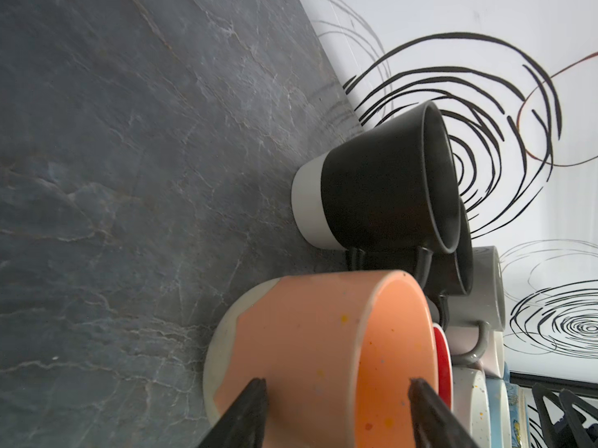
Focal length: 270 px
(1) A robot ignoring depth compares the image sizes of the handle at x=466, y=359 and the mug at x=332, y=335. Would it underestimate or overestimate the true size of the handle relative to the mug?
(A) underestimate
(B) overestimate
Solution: (A)
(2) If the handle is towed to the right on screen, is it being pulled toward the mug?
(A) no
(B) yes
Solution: (A)
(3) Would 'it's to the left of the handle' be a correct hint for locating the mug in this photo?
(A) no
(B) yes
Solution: (B)
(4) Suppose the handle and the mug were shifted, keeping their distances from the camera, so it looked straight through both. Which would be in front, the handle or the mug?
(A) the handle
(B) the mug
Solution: (B)
